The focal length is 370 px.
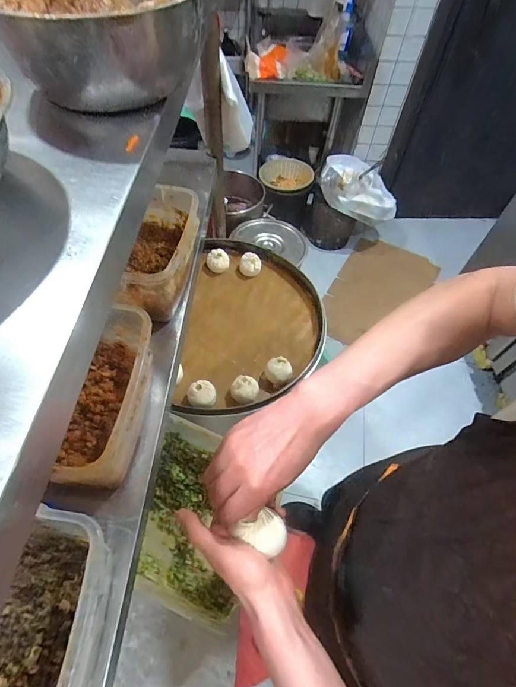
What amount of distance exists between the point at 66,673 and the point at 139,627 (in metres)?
0.388

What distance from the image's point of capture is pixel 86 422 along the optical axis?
41.7cm

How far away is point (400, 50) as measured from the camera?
55.60 inches

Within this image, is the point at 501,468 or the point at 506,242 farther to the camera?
the point at 506,242

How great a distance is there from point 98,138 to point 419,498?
48.9 cm

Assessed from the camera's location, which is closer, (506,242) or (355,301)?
(506,242)

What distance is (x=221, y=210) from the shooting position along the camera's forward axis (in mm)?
944

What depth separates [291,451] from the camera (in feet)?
1.180

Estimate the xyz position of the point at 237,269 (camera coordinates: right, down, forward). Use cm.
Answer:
(-5.4, -18.5, 92.2)

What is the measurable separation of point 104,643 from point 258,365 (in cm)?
53.5

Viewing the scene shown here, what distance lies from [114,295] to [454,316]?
0.409m

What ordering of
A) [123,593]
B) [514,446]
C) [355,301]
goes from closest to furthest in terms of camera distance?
[514,446], [123,593], [355,301]

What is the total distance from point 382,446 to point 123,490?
1.324m

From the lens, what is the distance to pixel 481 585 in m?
0.285

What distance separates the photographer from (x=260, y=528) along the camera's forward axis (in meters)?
0.390

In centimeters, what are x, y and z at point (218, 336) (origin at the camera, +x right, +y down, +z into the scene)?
(-9.3, -1.7, 83.4)

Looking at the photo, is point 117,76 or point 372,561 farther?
point 372,561

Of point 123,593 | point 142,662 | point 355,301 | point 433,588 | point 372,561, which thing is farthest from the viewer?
point 355,301

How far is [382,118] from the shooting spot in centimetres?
172.8

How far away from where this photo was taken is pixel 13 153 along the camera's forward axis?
31.4cm

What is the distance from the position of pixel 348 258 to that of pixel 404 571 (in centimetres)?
186.6

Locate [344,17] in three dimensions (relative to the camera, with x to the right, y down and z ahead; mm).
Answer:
(295, -1140, 1319)

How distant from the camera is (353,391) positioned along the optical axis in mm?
372
